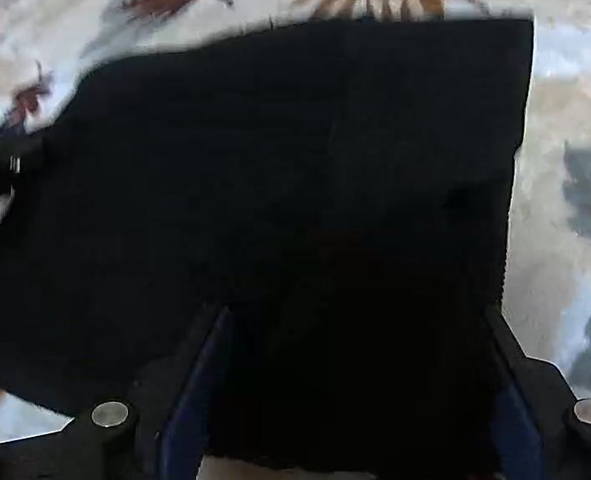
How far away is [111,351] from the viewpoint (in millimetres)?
157

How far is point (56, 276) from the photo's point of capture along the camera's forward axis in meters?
0.175

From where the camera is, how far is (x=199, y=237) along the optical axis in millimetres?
159

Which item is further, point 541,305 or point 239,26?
point 239,26

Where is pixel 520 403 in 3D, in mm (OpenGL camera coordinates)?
(39, -30, -81)

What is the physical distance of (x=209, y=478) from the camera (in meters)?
0.162

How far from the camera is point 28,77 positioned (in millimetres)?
378

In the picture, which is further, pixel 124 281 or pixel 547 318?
pixel 124 281

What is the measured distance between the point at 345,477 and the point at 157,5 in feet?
1.128

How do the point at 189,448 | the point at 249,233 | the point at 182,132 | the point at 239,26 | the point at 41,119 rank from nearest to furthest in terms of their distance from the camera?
the point at 189,448 → the point at 249,233 → the point at 182,132 → the point at 239,26 → the point at 41,119

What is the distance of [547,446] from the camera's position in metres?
0.071

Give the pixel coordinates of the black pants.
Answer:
(284, 192)

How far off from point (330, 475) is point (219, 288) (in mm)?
68

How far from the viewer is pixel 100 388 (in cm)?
15.4

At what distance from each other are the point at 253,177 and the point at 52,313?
0.090 meters

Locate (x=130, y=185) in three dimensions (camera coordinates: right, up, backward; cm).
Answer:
(-5.9, 1.8, -17.7)

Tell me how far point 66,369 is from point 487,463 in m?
0.137

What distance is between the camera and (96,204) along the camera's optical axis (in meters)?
0.180
